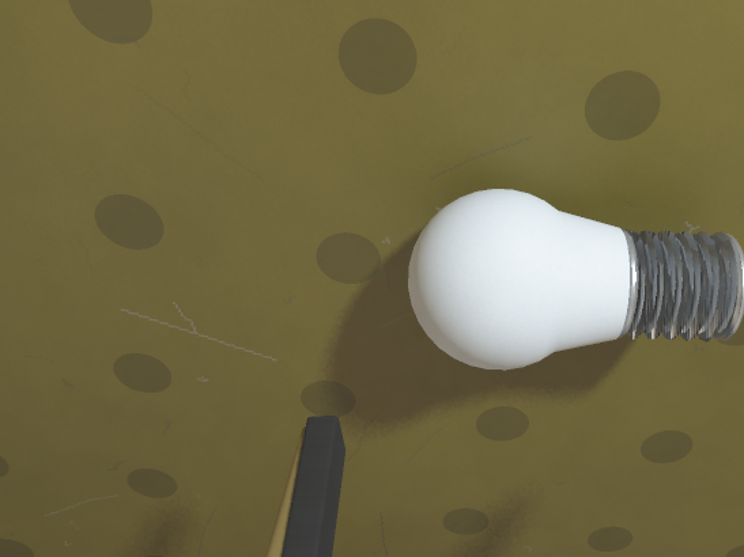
Q: How should I move, left or right, to get my gripper in line with the surface at <340, 333>?
A: Left.
Q: How should I move, left or right, to get my gripper in line with the surface at <684, 510>?
A: Right.
Q: Would moving the gripper 2.1 cm in its pointing direction leave it still before the bulb? Return a boolean.
A: True
Q: What lateral offset separates the bulb from the gripper's fingertips?
A: 0.3 cm left.
Q: How far in front of the tool tip does the surface at <340, 333> sit along the approach axis, ignoring sideways offset?
A: Approximately 6.6 cm.
Q: Would moving the gripper 4 cm in its pointing direction leave it still before the surface at <684, 510>? Return a boolean.
A: True
